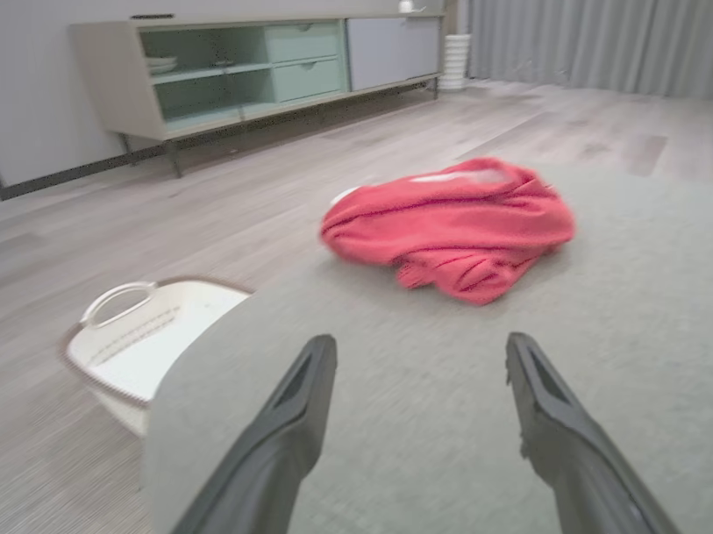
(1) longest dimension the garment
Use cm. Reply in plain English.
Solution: Roughly 14.3 centimetres at its longest.
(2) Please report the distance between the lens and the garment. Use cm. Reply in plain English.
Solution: That's 26.4 centimetres.
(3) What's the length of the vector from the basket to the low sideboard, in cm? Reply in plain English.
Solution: 142.5 centimetres
